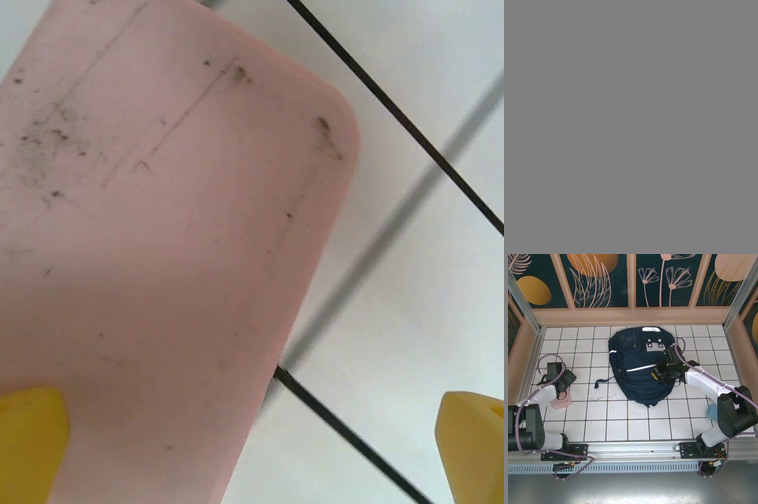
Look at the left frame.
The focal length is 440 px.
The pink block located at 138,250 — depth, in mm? 102 mm.
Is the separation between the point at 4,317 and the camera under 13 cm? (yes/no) Yes.
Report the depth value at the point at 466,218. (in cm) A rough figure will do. 17 cm.
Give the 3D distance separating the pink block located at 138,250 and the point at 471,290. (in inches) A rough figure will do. 5 in.
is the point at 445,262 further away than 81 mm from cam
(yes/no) Yes.
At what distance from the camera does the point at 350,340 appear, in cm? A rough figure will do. 15 cm.
